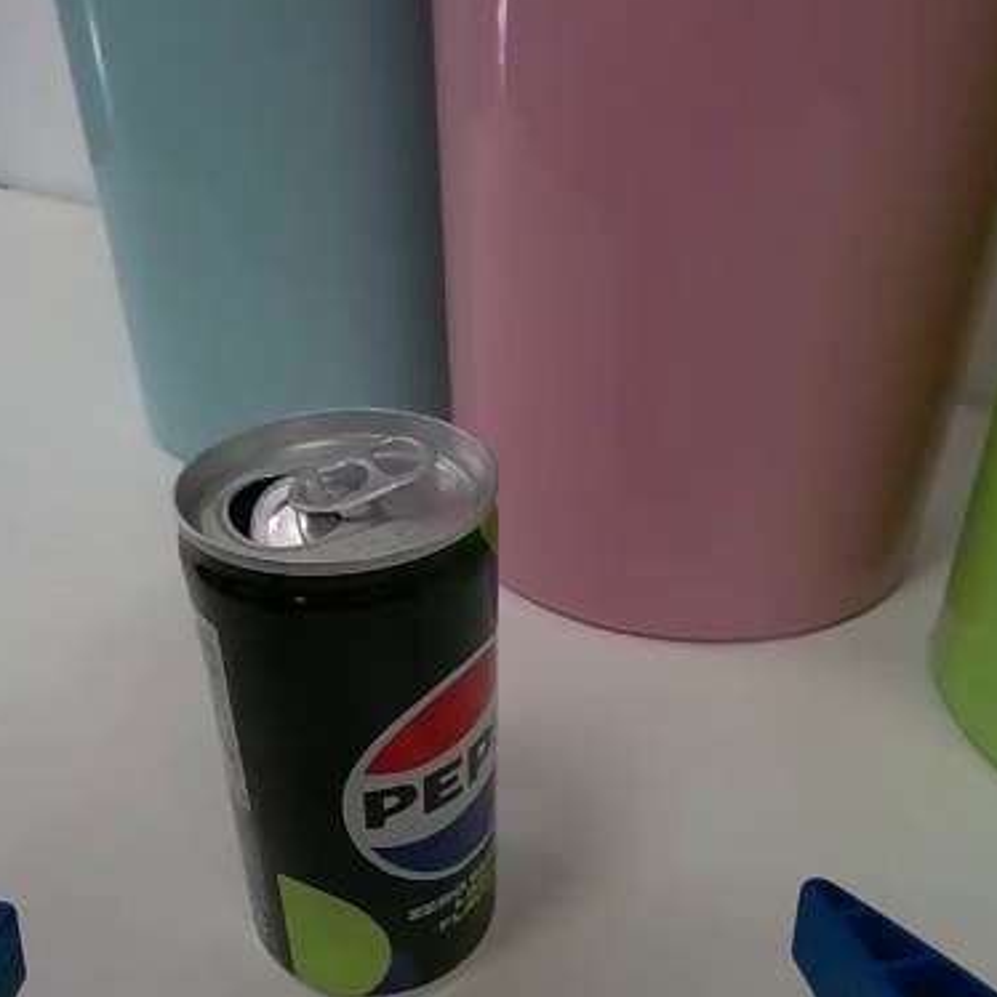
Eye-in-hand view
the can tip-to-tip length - 10.9cm.
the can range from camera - 15.8cm.
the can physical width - 4.6cm.
